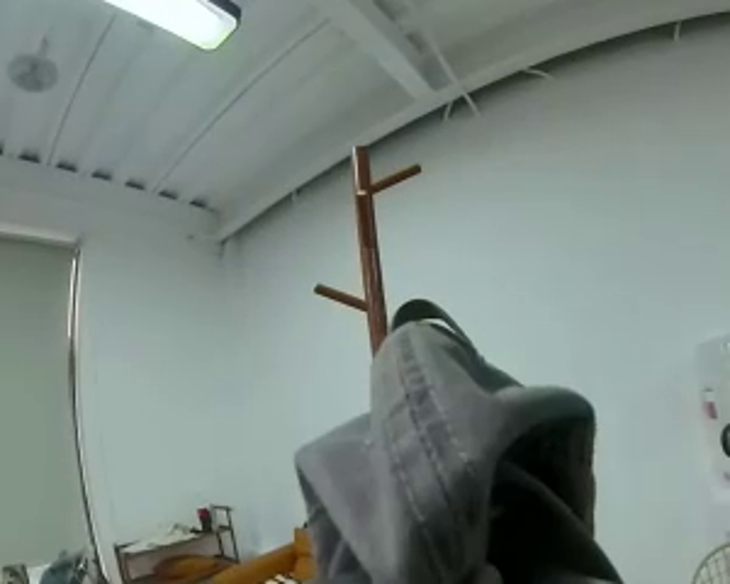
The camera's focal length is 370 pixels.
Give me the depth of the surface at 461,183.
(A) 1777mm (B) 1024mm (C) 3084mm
A

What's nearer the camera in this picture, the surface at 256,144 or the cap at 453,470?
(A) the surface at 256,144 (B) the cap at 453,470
B

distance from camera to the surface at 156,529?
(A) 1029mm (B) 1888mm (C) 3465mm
B

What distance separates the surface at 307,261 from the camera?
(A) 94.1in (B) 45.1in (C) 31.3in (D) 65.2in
A

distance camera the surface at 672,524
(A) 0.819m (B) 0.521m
A

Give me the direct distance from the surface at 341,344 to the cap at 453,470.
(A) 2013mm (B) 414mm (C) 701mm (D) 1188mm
A

